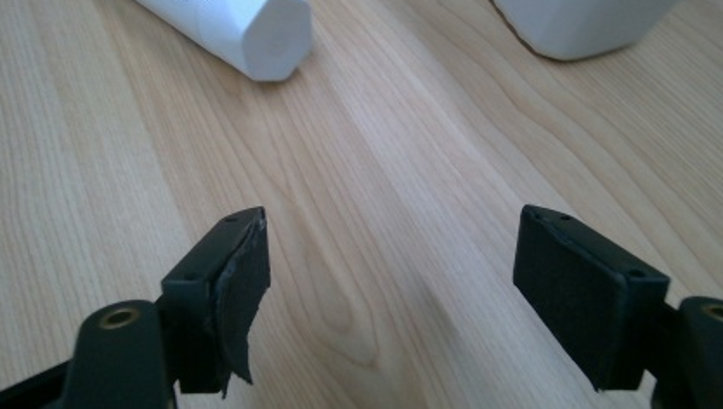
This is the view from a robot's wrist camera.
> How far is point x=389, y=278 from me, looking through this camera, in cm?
around 13.5 centimetres
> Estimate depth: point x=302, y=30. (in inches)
around 5.8 inches
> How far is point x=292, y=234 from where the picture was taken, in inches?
around 5.5 inches
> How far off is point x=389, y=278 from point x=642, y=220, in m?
around 0.105 metres
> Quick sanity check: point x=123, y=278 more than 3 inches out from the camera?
yes
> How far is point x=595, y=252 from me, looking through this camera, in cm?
around 7.2 centimetres
